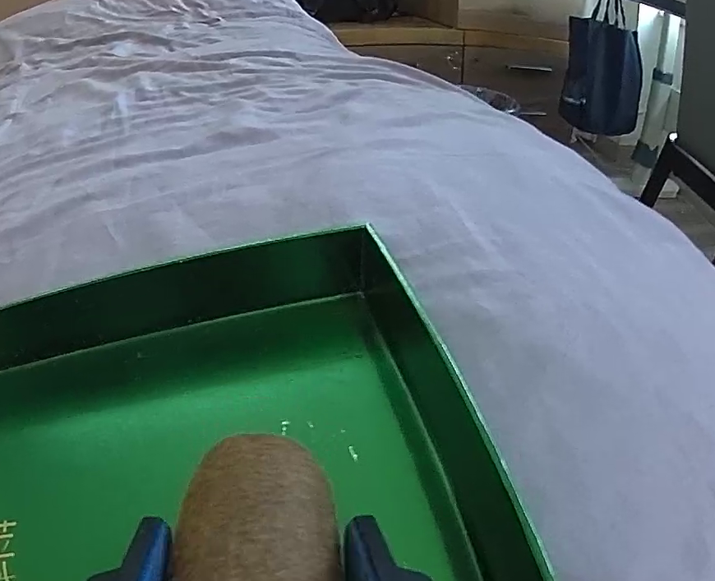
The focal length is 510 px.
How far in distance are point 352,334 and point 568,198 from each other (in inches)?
7.20

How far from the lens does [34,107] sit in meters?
0.492

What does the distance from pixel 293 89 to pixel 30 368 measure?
36.9 centimetres

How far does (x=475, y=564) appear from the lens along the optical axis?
11.9cm

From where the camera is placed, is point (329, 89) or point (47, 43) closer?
point (329, 89)

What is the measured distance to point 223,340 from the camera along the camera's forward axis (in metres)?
0.182

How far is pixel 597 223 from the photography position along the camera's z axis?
0.877ft

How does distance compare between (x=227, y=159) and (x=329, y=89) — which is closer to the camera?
(x=227, y=159)

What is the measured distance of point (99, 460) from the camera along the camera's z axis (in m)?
0.141

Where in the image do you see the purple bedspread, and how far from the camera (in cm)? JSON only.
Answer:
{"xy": [191, 118], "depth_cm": 39.2}

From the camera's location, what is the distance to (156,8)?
90.4 cm

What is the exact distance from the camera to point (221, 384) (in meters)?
0.167

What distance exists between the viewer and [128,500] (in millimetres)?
131

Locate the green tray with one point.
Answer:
(460, 373)

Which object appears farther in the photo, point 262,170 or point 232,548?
point 262,170

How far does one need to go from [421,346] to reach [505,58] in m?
1.474

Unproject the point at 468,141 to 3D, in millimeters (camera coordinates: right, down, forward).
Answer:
(81, -107, 345)

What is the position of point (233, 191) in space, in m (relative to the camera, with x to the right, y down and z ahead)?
(-0.066, -0.056, 0.271)

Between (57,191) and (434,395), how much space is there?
283mm
